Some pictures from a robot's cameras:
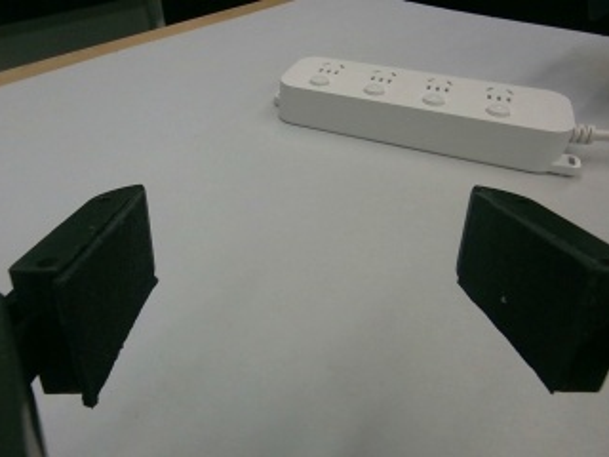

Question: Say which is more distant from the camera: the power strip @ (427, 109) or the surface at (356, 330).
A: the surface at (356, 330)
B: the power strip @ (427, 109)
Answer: B: the power strip @ (427, 109)

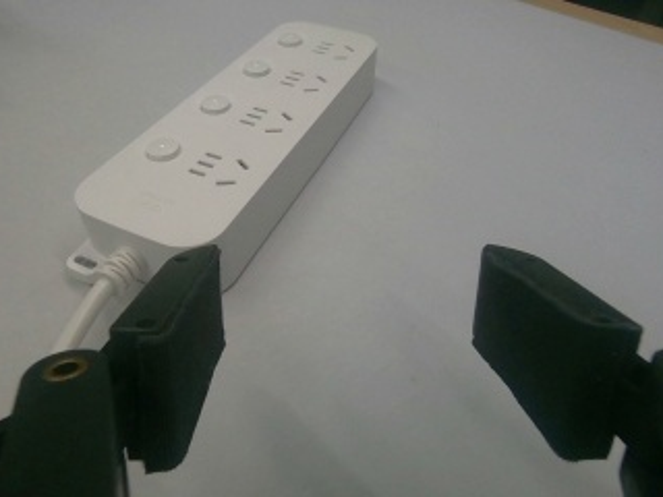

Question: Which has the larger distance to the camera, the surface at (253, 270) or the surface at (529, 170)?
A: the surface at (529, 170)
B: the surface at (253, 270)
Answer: A: the surface at (529, 170)

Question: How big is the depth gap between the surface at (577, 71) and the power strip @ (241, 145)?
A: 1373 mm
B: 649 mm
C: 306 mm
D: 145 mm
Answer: D: 145 mm

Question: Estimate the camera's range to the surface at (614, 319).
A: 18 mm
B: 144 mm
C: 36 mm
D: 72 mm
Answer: D: 72 mm

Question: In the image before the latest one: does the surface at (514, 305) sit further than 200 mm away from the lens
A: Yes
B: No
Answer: B: No

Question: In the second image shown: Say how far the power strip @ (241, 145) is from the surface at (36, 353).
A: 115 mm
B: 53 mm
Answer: A: 115 mm

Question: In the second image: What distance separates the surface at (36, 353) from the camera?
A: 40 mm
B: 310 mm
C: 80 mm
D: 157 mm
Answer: D: 157 mm

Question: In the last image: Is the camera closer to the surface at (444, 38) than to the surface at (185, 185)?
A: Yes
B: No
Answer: B: No

